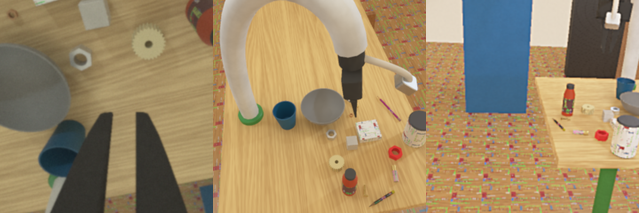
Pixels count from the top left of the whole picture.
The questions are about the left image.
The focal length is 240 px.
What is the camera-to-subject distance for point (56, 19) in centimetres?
35.5

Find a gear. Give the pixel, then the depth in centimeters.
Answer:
(149, 47), 34.8 centimeters

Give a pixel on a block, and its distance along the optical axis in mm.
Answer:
[95,12], 312 mm

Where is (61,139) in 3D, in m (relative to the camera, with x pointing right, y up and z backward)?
(-0.073, -0.054, -0.410)

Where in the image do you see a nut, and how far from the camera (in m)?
[78,62], 0.384 m

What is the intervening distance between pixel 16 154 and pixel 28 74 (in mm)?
207

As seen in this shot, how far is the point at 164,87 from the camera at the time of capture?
408 millimetres

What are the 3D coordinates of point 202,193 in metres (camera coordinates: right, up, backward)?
(0.791, -0.723, -1.937)

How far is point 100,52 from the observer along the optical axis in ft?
1.25

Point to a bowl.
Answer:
[17, 87]

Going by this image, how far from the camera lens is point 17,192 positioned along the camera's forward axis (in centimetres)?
61.6

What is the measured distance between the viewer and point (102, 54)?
38.2 cm

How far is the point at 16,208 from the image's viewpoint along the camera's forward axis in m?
0.66

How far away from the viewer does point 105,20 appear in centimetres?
31.7

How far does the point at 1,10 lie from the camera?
356 mm
